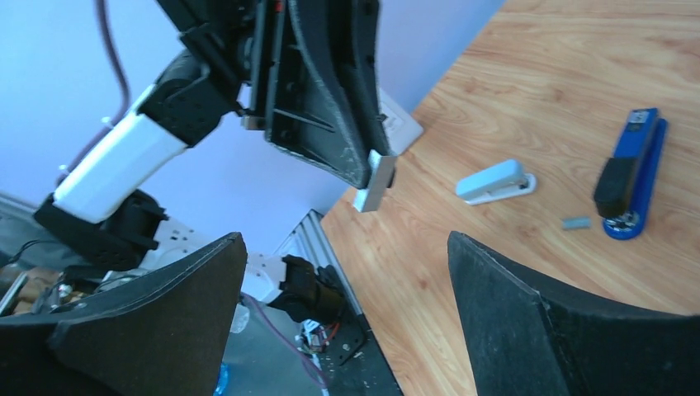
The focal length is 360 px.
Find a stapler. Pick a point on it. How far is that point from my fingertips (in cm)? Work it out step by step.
Where the fingertips would meet: at (332, 239), depth ≈ 14.9 cm
Stapler: at (623, 191), depth ≈ 34.6 cm
Ahead = object depth - fingertip depth = 34.6 - 14.9 = 19.7 cm
Right of the fingertips ≈ 27.9 cm
Down from the fingertips ≈ -2.2 cm
Distance = √(ahead² + right² + down²) = √(19.7² + 27.9² + (-2.2)²) = 34.2 cm
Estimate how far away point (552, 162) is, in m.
0.48
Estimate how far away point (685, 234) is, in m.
0.34
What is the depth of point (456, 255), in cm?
13.4
